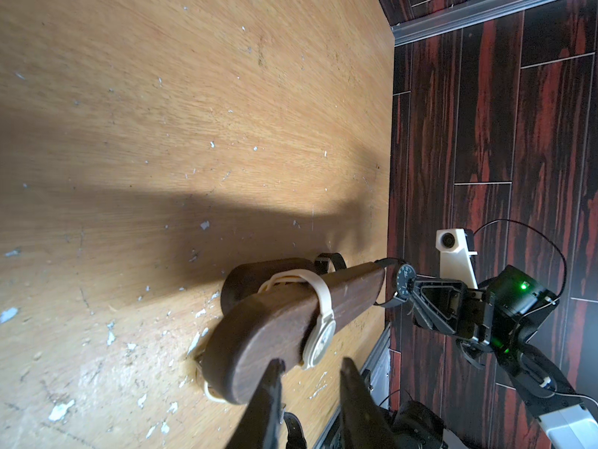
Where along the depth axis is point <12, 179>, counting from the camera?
111 millimetres
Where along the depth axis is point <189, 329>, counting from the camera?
186 millimetres
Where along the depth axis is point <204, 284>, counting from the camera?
194 millimetres
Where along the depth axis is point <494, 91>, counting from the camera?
555 millimetres
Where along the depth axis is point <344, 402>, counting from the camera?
73 millimetres
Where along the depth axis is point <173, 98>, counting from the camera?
168 millimetres
